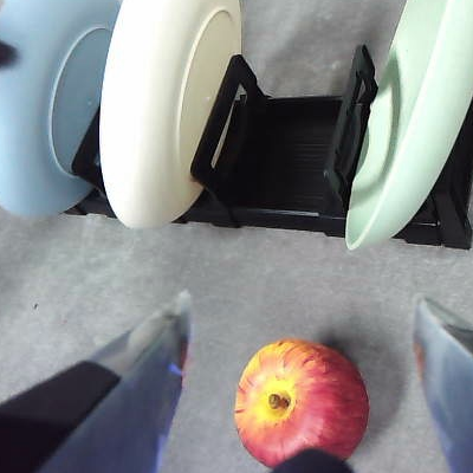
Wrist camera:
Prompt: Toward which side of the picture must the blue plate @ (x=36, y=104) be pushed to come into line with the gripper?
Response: right

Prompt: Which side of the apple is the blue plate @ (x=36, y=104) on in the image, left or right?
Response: left

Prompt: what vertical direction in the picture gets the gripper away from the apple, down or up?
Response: up

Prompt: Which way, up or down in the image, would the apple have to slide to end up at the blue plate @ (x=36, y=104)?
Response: up

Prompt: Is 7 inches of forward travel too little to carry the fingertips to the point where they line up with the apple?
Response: no

